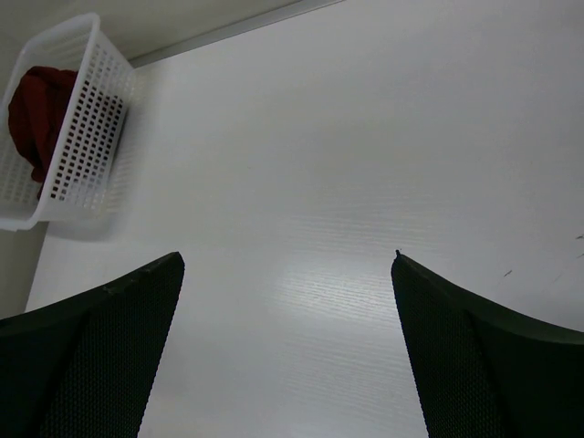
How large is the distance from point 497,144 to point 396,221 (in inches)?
4.27

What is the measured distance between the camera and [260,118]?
1.506ft

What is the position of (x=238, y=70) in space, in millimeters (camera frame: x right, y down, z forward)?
(-87, -206, 506)

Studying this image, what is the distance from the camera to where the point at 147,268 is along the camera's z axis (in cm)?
12.4

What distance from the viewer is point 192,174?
19.60 inches

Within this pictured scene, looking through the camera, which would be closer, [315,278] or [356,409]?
[356,409]

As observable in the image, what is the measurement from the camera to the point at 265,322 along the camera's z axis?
37.9cm

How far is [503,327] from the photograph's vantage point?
7.6cm

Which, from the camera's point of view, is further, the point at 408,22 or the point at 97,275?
the point at 97,275

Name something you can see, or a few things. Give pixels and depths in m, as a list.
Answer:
- basket (87,119): 0.537 m

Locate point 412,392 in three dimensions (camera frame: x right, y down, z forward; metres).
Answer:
(0.093, 0.145, 0.293)

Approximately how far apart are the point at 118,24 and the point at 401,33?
1.568 feet

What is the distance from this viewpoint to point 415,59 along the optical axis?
368 mm

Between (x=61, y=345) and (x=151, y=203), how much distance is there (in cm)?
48.5

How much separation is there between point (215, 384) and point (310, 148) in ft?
0.928

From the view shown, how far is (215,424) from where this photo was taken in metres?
0.379

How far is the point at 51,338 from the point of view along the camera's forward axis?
0.237ft
